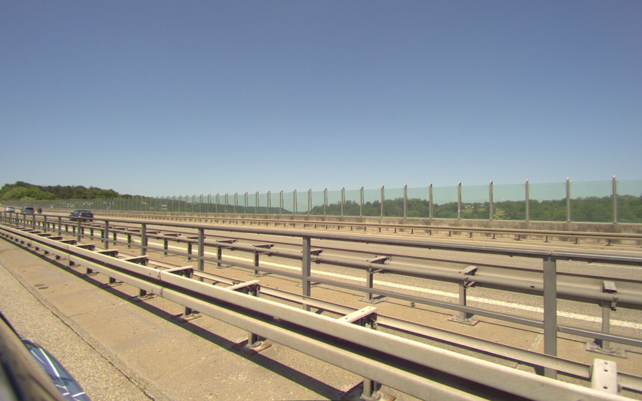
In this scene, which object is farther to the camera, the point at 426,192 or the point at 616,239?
the point at 426,192

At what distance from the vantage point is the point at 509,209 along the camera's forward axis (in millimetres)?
20898

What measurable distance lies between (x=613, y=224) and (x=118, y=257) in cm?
2275

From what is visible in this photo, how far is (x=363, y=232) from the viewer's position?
27.1 metres

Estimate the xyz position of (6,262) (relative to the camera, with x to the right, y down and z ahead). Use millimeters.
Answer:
(-8143, 1619, 8779)

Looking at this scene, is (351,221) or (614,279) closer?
(614,279)

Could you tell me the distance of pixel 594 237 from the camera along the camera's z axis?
17064 mm

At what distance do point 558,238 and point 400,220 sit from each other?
9837mm

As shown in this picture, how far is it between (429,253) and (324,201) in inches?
704

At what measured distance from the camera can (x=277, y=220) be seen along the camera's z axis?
114 feet

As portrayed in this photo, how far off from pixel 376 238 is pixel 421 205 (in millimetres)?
38325

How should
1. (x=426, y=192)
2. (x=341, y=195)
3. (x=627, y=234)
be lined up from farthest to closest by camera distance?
1. (x=341, y=195)
2. (x=426, y=192)
3. (x=627, y=234)

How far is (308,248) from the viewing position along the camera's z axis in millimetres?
14275

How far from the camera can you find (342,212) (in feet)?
96.1

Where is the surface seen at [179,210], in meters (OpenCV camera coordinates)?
(-20.13, 1.53, 49.32)

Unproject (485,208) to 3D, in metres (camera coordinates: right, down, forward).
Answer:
(11.00, 0.59, 21.61)

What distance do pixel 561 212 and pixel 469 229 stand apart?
16.2ft

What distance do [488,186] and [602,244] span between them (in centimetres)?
644

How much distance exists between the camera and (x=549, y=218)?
765 inches

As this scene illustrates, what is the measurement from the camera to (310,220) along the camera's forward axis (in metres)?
31.6

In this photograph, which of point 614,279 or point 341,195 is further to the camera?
point 341,195

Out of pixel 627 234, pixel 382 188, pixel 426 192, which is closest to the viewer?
pixel 627 234

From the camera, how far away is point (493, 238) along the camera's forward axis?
2119cm
